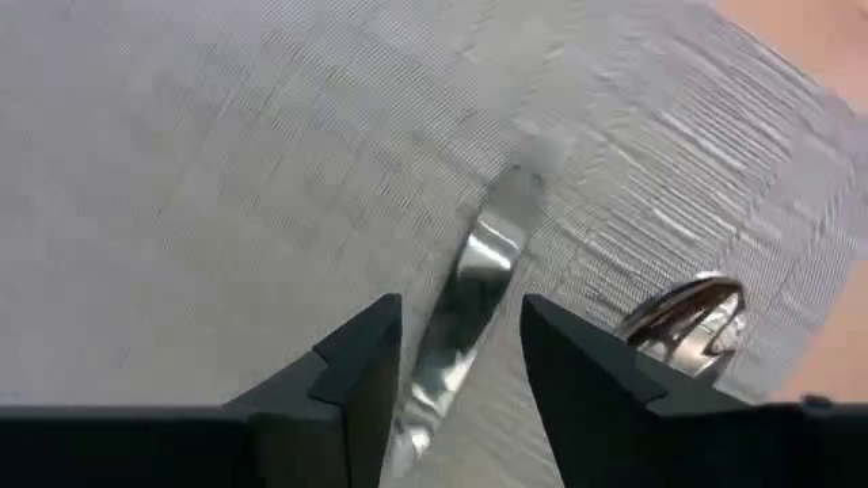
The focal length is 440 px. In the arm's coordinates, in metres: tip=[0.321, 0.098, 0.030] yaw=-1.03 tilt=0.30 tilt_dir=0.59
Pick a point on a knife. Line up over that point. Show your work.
Knife: pixel (467, 319)
Spot straight below the gripper: (466, 293)
Offset right in the picture ≈ 0.001 m
Offset up in the picture ≈ -0.009 m
Picture right, in the arm's axes = (cos(yaw), sin(yaw)) = (cos(-1.03), sin(-1.03)) = (0.515, -0.857)
Picture up, in the arm's axes = (-sin(yaw), cos(yaw)) = (0.857, 0.515)
Move = offset right × picture right + offset up × picture up = 0.001 × (0.515, -0.857) + (-0.009) × (0.857, 0.515) = (-0.007, -0.005) m
New position = tip + move = (0.321, 0.098) + (-0.007, -0.005) = (0.314, 0.093) m
Length of the move = √((-0.007)² + (-0.005)²) = 0.009 m
Already lined up (within 0.02 m)? 0.009 < 0.02, so yes
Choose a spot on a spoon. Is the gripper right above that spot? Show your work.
Spoon: pixel (685, 326)
Spot straight below the gripper: (466, 293)
Offset right in the picture ≈ 0.063 m
Offset up in the picture ≈ -0.005 m
Picture right, in the arm's axes = (cos(yaw), sin(yaw)) = (cos(-1.03), sin(-1.03)) = (0.515, -0.857)
Picture up, in the arm's axes = (-sin(yaw), cos(yaw)) = (0.857, 0.515)
Move = offset right × picture right + offset up × picture up = 0.063 × (0.515, -0.857) + (-0.005) × (0.857, 0.515) = (0.028, -0.057) m
New position = tip + move = (0.321, 0.098) + (0.028, -0.057) = (0.349, 0.041) m
Length of the move = √(0.028² + (-0.057)²) = 0.064 m
Lined up (within 0.02 m)? 0.064 ≥ 0.02, so no
